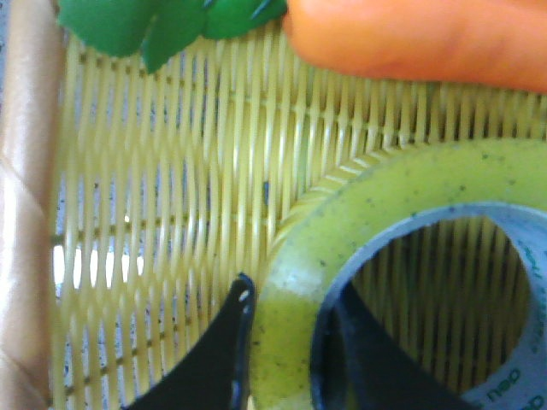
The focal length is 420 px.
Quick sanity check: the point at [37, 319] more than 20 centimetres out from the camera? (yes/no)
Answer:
No.
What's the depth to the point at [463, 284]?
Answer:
15.7 centimetres.
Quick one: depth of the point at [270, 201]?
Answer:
15.6 centimetres.
